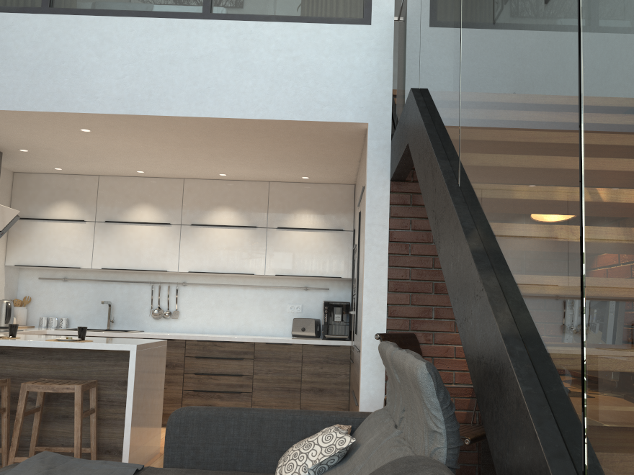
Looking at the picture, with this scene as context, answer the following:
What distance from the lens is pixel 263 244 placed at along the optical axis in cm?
636

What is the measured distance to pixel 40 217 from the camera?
6.43m

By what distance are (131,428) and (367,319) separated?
168 centimetres

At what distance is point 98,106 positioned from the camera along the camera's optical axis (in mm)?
4397

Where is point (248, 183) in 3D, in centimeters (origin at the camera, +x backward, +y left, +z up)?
(-644, 68, 55)

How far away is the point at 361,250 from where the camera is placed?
4695 millimetres

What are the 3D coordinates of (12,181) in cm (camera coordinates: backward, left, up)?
(-648, 306, 56)

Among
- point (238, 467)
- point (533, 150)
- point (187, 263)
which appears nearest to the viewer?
point (533, 150)

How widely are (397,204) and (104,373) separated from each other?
2310 millimetres

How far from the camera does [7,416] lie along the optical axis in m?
4.17

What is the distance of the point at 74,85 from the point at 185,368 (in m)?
2.78

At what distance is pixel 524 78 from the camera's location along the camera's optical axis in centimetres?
145

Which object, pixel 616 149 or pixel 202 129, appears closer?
pixel 616 149

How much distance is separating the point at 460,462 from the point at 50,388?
8.60 ft

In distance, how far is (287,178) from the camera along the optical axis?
628 centimetres

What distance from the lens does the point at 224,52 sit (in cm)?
443

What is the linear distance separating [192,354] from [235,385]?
19.6 inches

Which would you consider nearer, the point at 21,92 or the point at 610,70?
the point at 610,70

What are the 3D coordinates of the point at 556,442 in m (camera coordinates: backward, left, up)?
(-1.13, -0.43, -0.36)

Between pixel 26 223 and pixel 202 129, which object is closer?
pixel 202 129

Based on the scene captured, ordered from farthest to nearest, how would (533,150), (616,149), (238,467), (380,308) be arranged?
1. (380,308)
2. (238,467)
3. (533,150)
4. (616,149)

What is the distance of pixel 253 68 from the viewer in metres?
4.41

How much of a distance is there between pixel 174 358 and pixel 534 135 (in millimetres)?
5134
